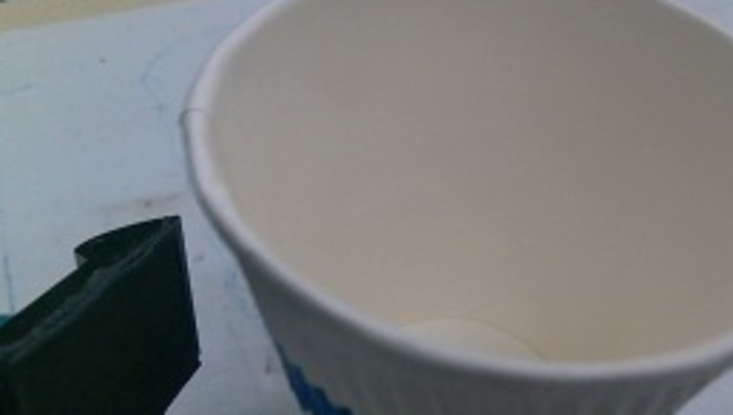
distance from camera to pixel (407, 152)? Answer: Approx. 4.2 inches.
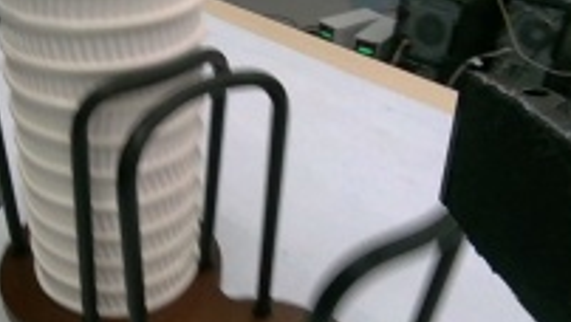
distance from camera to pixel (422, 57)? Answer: Approx. 66.9 inches.
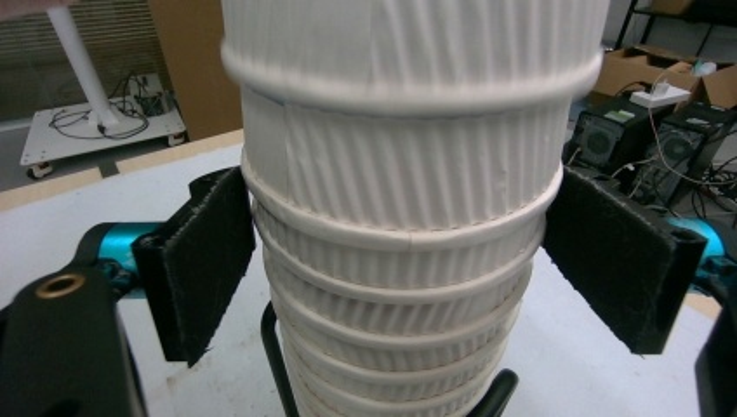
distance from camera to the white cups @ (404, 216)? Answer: Approx. 2.4 inches.
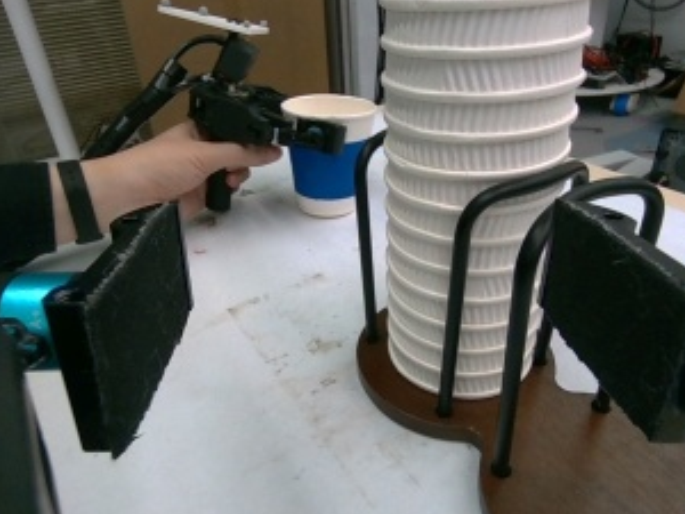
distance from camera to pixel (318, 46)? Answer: Approx. 81.3 inches.
